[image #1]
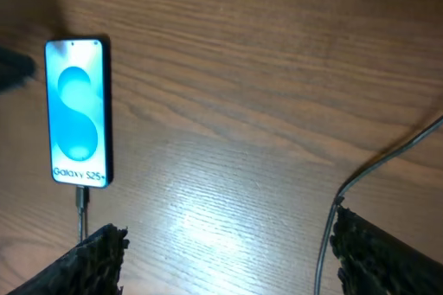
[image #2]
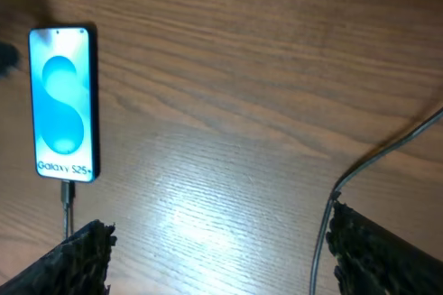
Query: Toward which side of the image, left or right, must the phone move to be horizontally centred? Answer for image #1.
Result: right
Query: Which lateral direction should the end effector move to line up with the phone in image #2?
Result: left
